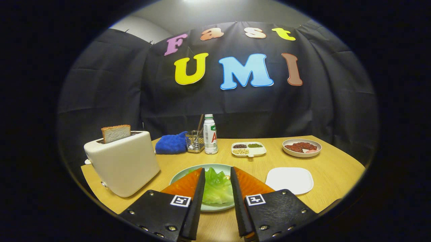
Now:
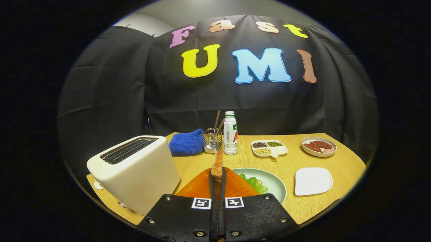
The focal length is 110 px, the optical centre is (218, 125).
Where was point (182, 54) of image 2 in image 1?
[175, 63]
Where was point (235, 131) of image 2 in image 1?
[213, 131]
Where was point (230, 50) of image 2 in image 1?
[217, 58]
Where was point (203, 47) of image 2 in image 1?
[194, 55]
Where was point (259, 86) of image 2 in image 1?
[242, 91]
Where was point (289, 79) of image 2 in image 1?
[272, 83]
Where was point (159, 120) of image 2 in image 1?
[152, 124]
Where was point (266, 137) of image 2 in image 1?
[249, 140]
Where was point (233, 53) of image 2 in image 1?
[219, 61]
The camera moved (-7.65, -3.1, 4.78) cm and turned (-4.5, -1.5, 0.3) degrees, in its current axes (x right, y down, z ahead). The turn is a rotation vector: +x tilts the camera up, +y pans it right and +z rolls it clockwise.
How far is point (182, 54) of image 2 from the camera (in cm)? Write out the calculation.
Match in image 1: (175, 63)
Lens distortion: too large to triangulate
Depth by eye ≈ 67.2 cm
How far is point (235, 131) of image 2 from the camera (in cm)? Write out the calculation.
Match in image 1: (213, 131)
Lens distortion: small
With the camera's turn undone = (213, 131) rotated by (4.5, 1.5, -0.3) degrees = (216, 122)
Shift in x = 216 − 235 = -19 px
Pixels from centre = 216 − 218 = -2 px
Depth = (focal length × move right − pixels from centre × move ahead) ÷ shift = (110 × (-7.65) − (-2) × 4.78) ÷ (-19) = (-841.5 − (-9.56)) ÷ (-19) = -831.94 ÷ (-19) = 43.8 cm
